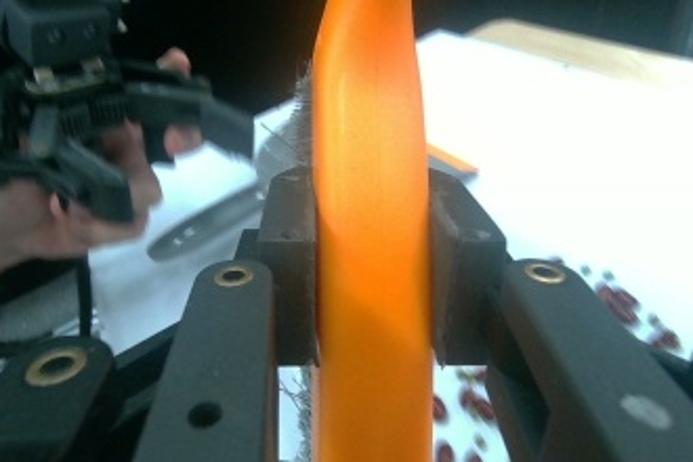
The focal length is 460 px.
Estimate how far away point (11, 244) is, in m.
0.300
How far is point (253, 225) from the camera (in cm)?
37.8
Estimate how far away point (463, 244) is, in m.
0.077
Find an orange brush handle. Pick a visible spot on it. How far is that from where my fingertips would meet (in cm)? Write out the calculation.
Where the fingertips would meet: pixel (364, 244), depth ≈ 11.2 cm
Orange brush handle: pixel (370, 171), depth ≈ 8.6 cm
Ahead = object depth - fingertip depth = 8.6 - 11.2 = -2.6 cm
Right of the fingertips ≈ -0.1 cm
Down from the fingertips ≈ -1.6 cm
Straight-line distance = sqrt(ahead^2 + right^2 + down^2) = sqrt((-2.6)^2 + (-0.1)^2 + (-1.6)^2) = 3.1 cm
